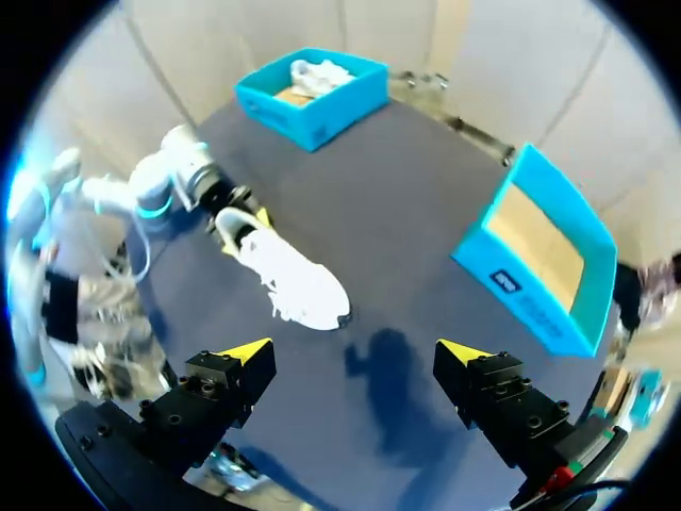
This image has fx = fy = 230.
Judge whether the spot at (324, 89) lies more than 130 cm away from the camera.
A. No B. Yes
A
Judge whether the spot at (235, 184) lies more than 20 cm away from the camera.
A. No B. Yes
B
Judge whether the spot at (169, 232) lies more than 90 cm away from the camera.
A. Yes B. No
B
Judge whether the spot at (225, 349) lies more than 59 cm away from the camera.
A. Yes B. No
B
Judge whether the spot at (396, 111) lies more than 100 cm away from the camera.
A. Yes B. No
B
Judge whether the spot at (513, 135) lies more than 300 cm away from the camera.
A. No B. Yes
A
